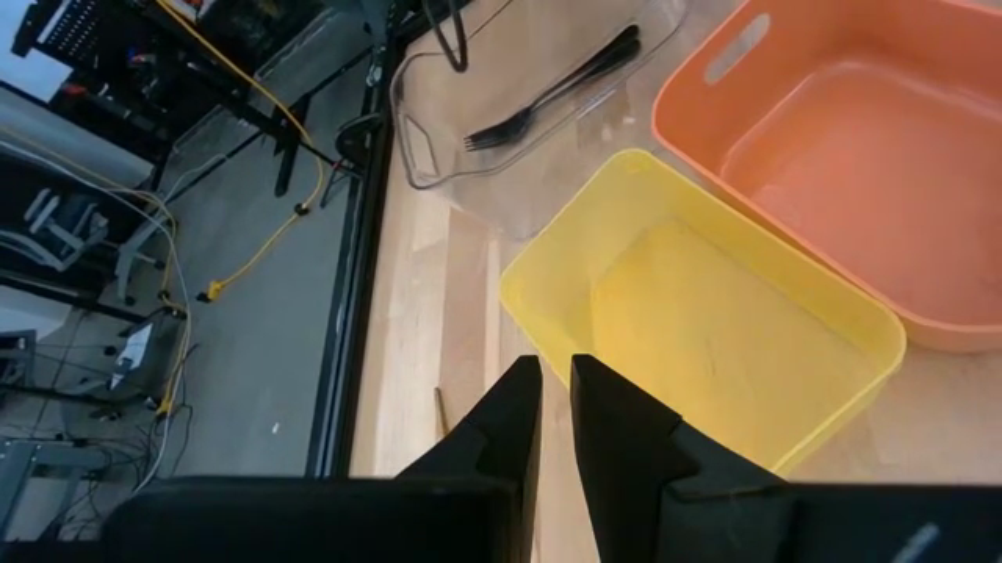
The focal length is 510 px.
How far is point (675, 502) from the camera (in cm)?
5.5
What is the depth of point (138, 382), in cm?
276.6
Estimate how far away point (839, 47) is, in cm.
30.5
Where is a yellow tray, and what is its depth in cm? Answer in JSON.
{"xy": [652, 283], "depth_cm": 33.9}
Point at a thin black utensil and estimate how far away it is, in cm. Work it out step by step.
Location: (617, 53)
Edge pixels: (476, 149), (638, 39)
Apparent size = sqrt((638 - 476)^2 + (149 - 39)^2) = 196 px
True size ≈ 17.5 cm
Depth = focal length * true size / apparent size = 510 * 17.5 / 196 = 45.5 cm
